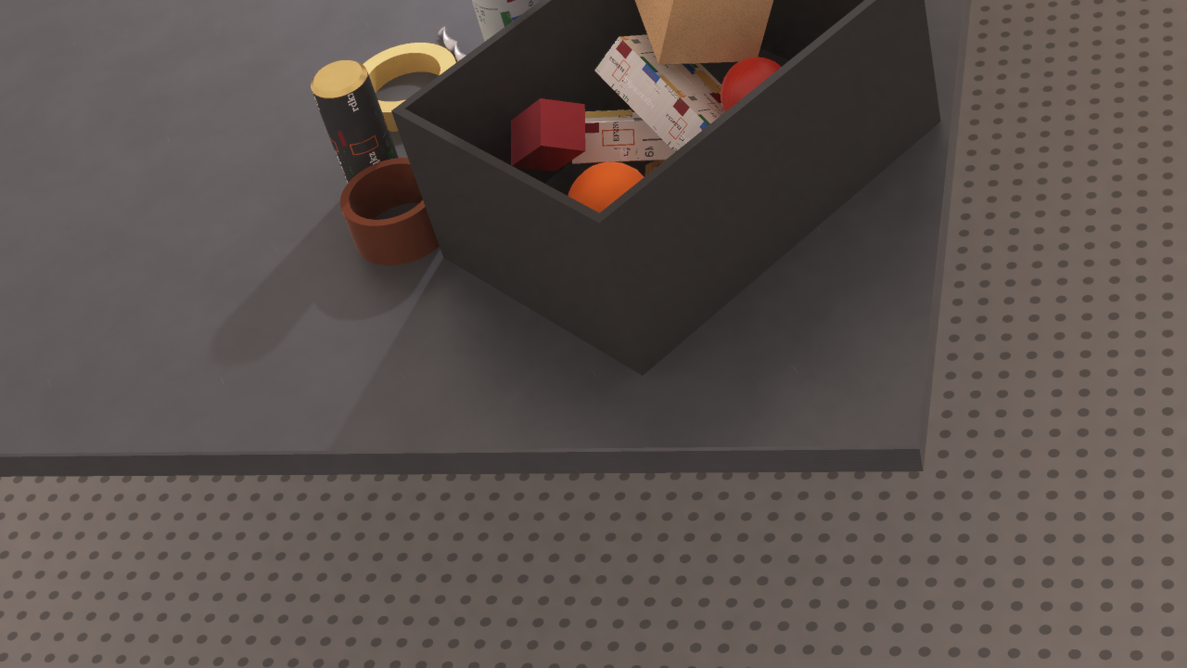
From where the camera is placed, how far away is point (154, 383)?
1920 mm

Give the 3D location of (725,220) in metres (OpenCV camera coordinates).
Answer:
(0.108, -0.093, 1.788)

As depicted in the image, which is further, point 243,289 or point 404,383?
point 243,289

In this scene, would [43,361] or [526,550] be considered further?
[526,550]

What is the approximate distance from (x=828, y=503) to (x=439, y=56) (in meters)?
0.751

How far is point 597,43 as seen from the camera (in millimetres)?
1971

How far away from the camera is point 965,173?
114.27 inches

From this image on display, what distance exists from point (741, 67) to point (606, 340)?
0.263m

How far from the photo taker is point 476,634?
2517 millimetres

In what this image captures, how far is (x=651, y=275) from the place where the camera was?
1751mm

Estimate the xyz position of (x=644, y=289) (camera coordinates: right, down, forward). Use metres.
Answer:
(0.041, -0.036, 1.752)

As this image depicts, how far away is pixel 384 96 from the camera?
215.4 cm

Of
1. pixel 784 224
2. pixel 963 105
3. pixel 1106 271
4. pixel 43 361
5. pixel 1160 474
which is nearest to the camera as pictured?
pixel 784 224

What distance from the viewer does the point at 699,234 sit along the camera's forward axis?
177.2 centimetres

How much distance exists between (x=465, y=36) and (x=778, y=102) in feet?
1.703

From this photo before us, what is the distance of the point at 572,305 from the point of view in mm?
1814

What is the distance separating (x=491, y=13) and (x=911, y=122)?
407 mm

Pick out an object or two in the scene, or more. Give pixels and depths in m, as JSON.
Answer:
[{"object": "block", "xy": [548, 134], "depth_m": 1.855}, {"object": "can", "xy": [352, 116], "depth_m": 1.960}]
